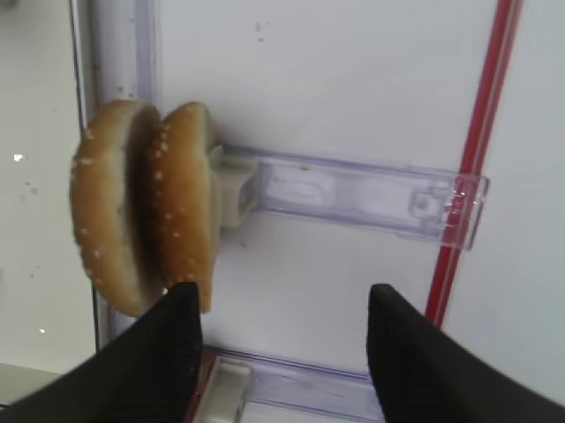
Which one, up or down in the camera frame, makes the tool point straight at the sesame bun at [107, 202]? up
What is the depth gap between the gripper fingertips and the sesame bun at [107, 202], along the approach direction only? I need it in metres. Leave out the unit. 0.029
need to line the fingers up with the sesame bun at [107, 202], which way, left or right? left
